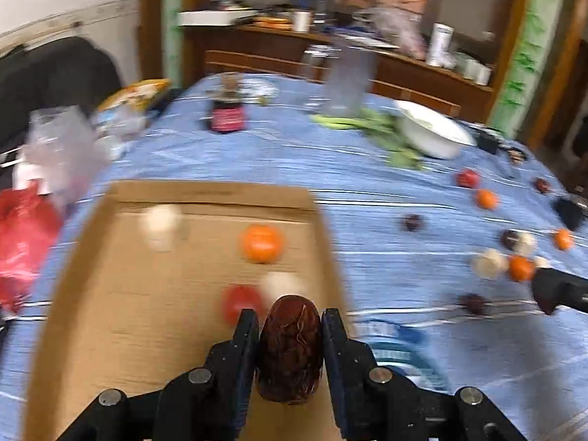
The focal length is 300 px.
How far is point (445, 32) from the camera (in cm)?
73.5
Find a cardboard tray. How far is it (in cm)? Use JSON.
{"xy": [134, 314], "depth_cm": 20.1}
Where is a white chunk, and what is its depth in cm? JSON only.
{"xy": [162, 221], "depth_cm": 23.2}
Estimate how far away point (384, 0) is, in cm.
84.5
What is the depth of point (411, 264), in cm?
28.4
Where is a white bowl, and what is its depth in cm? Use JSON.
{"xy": [428, 130], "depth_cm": 41.2}
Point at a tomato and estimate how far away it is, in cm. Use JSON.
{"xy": [238, 297], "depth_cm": 19.9}
